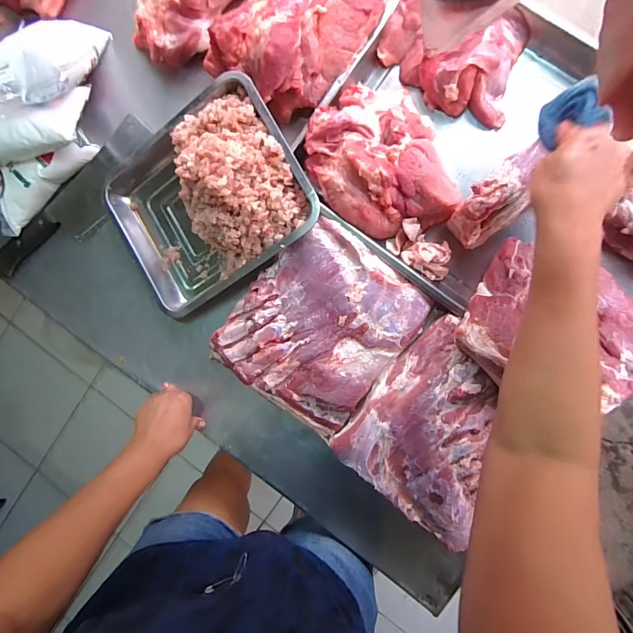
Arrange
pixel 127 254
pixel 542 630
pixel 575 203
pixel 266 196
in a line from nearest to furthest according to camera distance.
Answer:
pixel 542 630
pixel 575 203
pixel 266 196
pixel 127 254

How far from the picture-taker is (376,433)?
0.529 meters

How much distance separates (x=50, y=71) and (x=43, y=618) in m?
0.641

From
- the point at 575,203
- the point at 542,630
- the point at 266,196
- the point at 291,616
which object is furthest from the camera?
the point at 266,196

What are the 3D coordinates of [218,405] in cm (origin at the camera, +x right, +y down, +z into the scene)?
(-16.4, 14.9, 63.2)

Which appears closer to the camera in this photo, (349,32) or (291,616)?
(291,616)

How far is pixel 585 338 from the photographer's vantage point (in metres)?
0.326

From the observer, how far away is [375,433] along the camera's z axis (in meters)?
0.529

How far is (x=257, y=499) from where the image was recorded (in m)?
1.321

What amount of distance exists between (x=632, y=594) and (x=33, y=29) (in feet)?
6.491

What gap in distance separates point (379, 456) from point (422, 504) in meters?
0.085

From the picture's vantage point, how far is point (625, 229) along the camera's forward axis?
0.496 m

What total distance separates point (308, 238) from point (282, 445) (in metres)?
0.332

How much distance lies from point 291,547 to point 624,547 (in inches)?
51.84

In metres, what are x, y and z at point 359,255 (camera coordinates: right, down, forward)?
(0.063, -0.087, 0.544)

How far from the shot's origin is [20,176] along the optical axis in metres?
0.612

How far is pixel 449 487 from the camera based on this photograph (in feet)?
1.667

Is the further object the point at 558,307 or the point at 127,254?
the point at 127,254

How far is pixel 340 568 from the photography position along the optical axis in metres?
0.556

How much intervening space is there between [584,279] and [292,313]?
35.9cm

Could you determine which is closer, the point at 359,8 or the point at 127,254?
the point at 359,8

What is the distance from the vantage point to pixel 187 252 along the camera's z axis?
0.625 m

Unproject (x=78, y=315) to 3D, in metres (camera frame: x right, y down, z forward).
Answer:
(-0.414, -0.002, 0.663)
